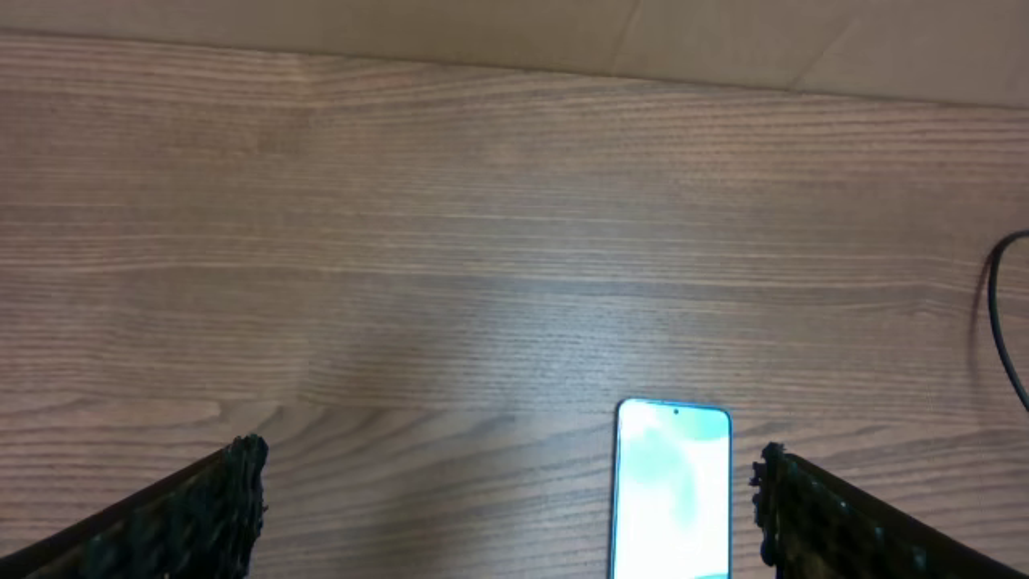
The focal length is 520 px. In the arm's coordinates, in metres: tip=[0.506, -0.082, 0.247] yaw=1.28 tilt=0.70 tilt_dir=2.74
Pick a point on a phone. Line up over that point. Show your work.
Phone: pixel (672, 452)
Spot straight below the gripper: (476, 435)
Error right in the image ≈ 0.127 m
Error up in the image ≈ -0.010 m
Image right, in the arm's axes = (cos(yaw), sin(yaw)) = (cos(1.28), sin(1.28)) = (0.287, 0.958)
Image up, in the arm's axes = (-sin(yaw), cos(yaw)) = (-0.958, 0.287)
Move = error right × image right + error up × image up = 0.127 × (0.287, 0.958) + (-0.010) × (-0.958, 0.287) = (0.046, 0.119) m
Goal = tip + move = (0.506, -0.082) + (0.046, 0.119) = (0.552, 0.037) m
Length of the move = √(0.046² + 0.119²) = 0.128 m
Lined up already (within 0.02 m)? 0.128 ≥ 0.02, so no
